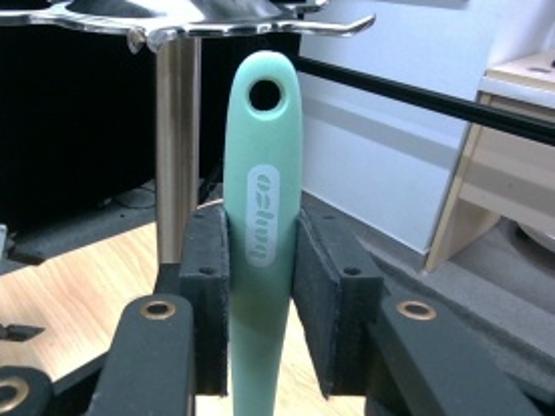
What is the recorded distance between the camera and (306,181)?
6.383 feet

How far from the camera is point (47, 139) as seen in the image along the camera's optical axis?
1.397 metres

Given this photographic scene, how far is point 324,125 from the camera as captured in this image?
1.793m

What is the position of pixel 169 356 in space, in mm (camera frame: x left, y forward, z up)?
(15, 57, -20)

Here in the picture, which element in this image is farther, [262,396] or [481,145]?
[481,145]

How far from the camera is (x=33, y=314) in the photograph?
1.717ft

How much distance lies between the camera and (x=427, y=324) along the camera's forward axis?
68 millimetres

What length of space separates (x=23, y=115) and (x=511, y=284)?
69.78 inches

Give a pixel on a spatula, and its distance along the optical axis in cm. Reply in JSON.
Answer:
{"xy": [260, 214], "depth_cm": 9.7}

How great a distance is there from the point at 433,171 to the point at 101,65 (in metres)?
1.172

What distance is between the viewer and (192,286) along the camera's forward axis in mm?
73

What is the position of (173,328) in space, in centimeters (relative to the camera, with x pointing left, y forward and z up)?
(1.5, 6.3, -1.8)

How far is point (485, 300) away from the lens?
1576 mm

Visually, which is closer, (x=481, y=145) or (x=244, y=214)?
(x=244, y=214)

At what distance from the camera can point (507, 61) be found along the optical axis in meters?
1.400

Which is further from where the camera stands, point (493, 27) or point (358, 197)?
point (358, 197)

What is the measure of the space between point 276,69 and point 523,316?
1685 mm

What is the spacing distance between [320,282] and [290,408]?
1.380 feet
